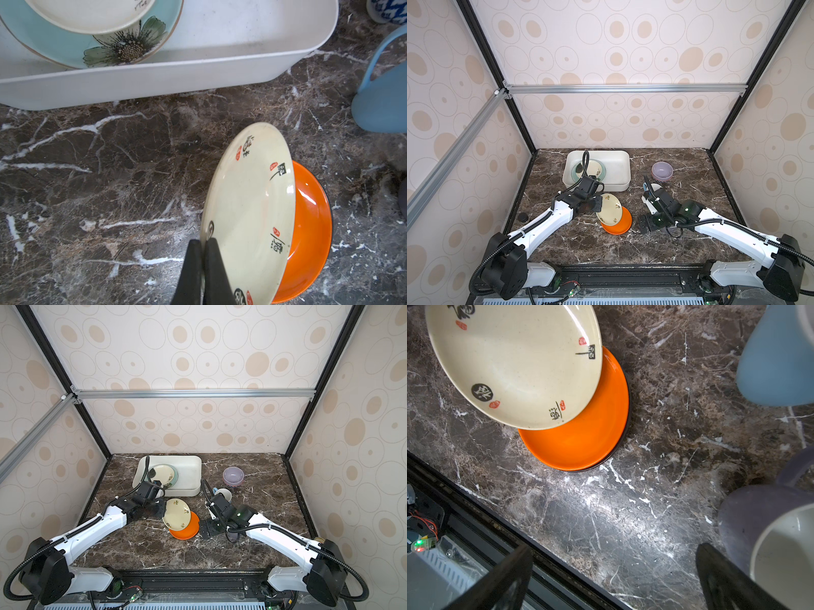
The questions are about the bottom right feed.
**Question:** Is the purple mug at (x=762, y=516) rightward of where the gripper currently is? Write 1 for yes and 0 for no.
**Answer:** 1

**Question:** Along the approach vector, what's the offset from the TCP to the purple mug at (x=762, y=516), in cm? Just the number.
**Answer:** 2.6

